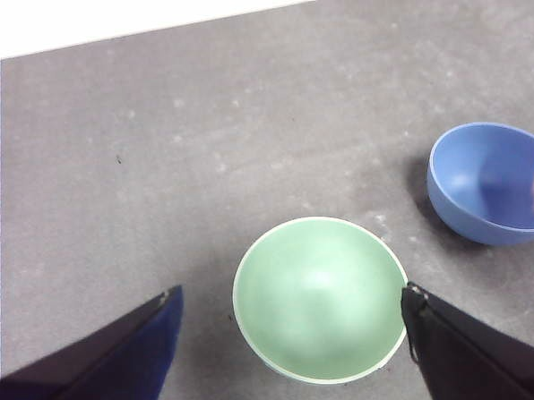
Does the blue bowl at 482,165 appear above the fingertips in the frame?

Yes.

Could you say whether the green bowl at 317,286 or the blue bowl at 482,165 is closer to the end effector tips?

That's the green bowl.

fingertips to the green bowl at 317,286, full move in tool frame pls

Go 0.025 m right, 0.145 m down and 0.253 m forward.

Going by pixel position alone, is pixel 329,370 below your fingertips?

Yes.

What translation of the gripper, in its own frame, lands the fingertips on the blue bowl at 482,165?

The fingertips will meet the blue bowl at 482,165 after a gripper-frame move of 0.233 m right, 0.046 m down and 0.379 m forward.

